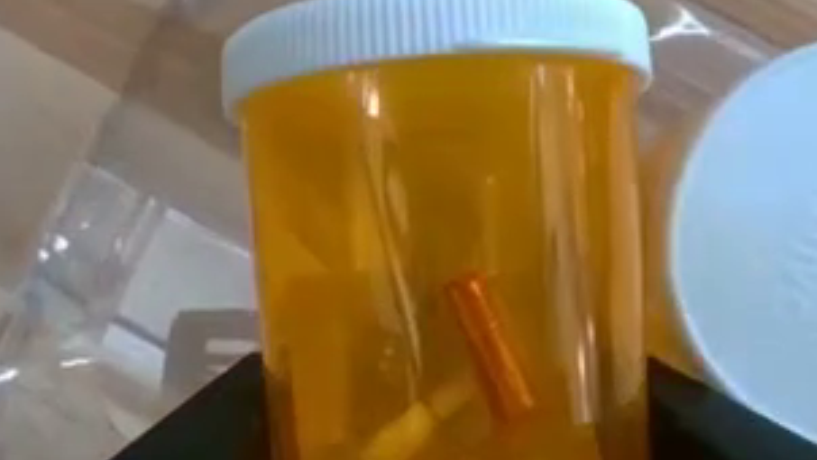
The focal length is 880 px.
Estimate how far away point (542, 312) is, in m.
0.078
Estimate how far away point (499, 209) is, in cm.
7.8
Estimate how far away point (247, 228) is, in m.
0.167
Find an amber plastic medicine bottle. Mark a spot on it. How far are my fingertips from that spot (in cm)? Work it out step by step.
Where the fingertips would meet: pixel (457, 385), depth: about 10.9 cm
Amber plastic medicine bottle: pixel (445, 431), depth: about 7.8 cm
Ahead = object depth - fingertip depth = 7.8 - 10.9 = -3.1 cm
Right of the fingertips: about -0.4 cm
Down from the fingertips: about -0.1 cm
Distance = sqrt(ahead^2 + right^2 + down^2) = sqrt((-3.1)^2 + (-0.4)^2 + (-0.1)^2) = 3.1 cm
